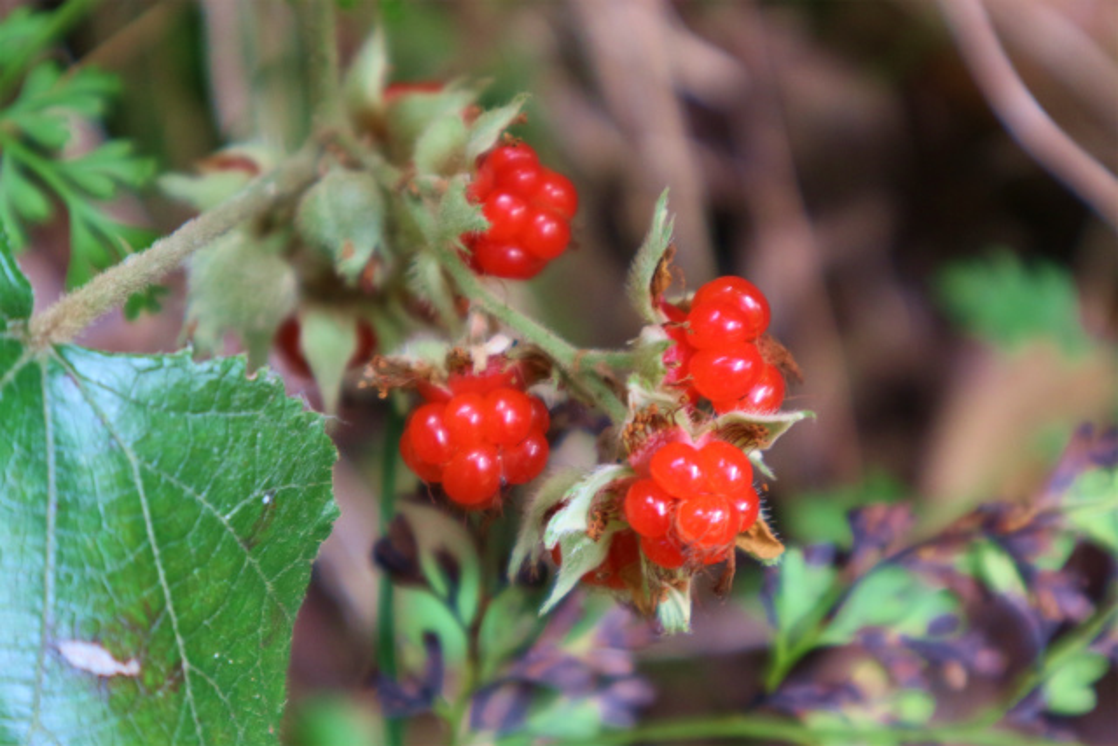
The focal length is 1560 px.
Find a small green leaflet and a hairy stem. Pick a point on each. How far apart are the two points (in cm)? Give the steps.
Small green leaflet: pixel (1014, 303), depth ≈ 20.1 cm
Hairy stem: pixel (168, 252), depth ≈ 12.6 cm
Difference across the image ≈ 9.0 cm
Depth difference = 20.1 − 12.6 = 7.5 cm
Straight-line distance = √(difference across the image² + depth difference²) = √(9.0² + 7.5²) = 11.7 cm
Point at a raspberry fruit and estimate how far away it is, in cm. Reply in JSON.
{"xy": [477, 437], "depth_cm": 11.8}
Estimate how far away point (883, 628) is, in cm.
14.9
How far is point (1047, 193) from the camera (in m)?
0.232
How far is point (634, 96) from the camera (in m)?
0.221
